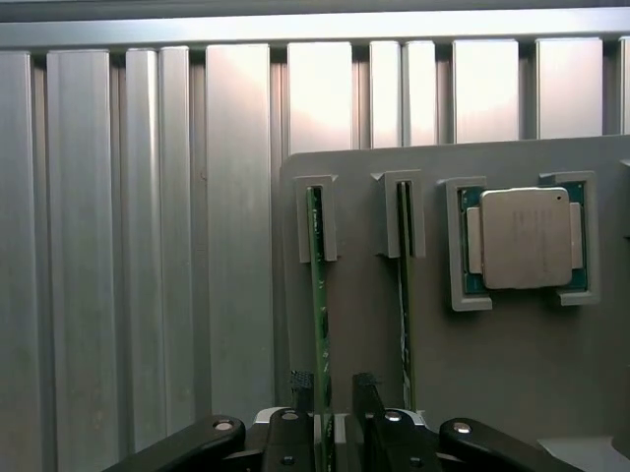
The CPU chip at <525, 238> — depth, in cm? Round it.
roughly 16 centimeters
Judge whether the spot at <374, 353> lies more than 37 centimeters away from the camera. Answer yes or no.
no
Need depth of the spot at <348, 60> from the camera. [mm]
roughly 187 millimeters
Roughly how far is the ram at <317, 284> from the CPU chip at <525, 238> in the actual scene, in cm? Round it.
roughly 9 centimeters
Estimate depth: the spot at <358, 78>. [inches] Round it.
roughly 8 inches
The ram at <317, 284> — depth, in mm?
roughly 158 millimeters
